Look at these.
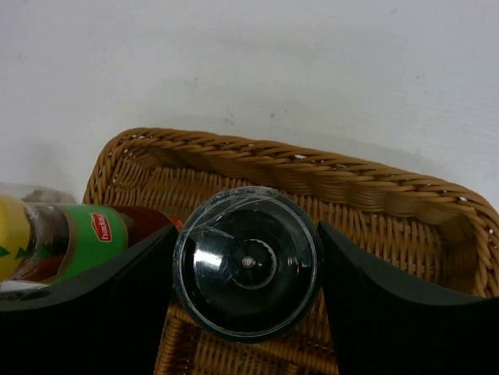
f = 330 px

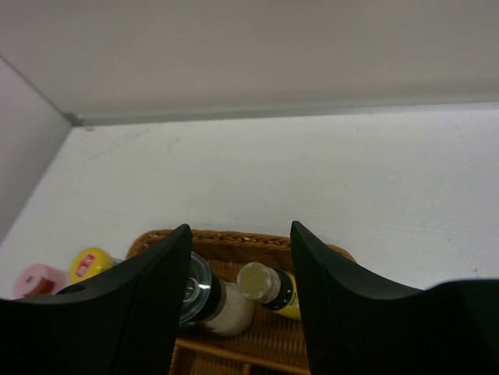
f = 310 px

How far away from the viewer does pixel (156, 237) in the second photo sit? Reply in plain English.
Around 40.7 cm.
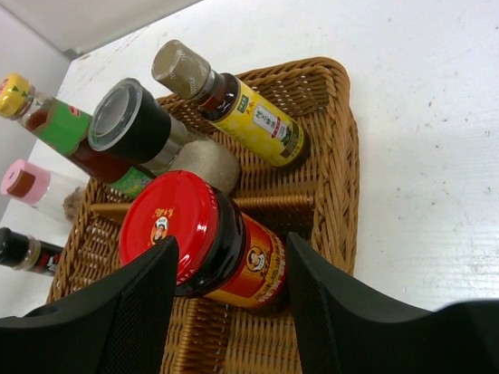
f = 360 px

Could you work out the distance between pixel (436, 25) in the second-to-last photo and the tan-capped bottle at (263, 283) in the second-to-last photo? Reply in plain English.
It comes to 38.7 cm.
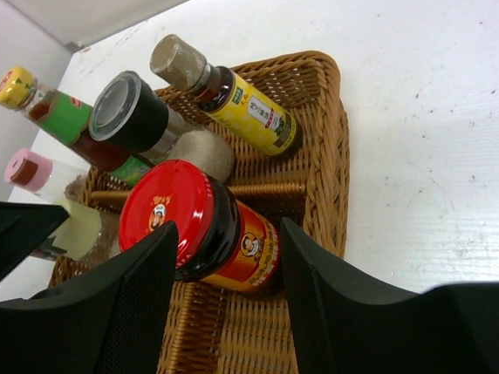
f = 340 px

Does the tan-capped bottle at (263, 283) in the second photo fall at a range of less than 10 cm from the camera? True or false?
false
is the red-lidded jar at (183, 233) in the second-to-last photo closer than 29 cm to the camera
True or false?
true
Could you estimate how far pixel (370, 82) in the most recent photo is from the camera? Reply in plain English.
32.1 cm.
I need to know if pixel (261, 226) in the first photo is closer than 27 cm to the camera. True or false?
true
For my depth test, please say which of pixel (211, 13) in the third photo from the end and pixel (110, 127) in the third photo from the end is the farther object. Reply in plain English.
Pixel (110, 127) in the third photo from the end, by depth.
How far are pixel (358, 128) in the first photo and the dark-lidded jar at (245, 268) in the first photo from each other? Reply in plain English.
Roughly 19.7 cm.
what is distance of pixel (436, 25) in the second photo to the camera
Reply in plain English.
About 38.3 cm from the camera.
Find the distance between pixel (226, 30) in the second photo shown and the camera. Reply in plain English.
Somewhere near 45.7 cm.
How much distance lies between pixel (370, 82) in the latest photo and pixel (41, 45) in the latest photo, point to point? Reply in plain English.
About 77.3 cm, straight-line.
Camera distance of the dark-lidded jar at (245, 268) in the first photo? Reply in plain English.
13.2 cm, roughly.
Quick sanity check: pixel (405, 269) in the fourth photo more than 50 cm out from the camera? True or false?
false
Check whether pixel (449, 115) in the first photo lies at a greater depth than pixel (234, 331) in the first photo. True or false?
true
